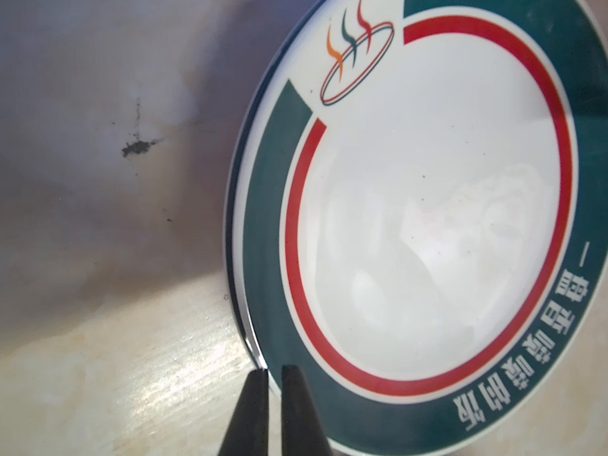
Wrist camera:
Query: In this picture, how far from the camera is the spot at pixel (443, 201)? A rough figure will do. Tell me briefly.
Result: 6 inches, roughly.
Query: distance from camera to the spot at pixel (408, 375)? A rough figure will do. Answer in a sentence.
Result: The spot at pixel (408, 375) sits about 6 inches away.
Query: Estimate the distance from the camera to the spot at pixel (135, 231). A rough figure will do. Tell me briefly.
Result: Looks like 4 inches.
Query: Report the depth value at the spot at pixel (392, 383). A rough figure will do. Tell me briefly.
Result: 6 inches, roughly.
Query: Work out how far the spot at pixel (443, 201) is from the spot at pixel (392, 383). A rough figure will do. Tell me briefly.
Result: Straight line: 3 inches.
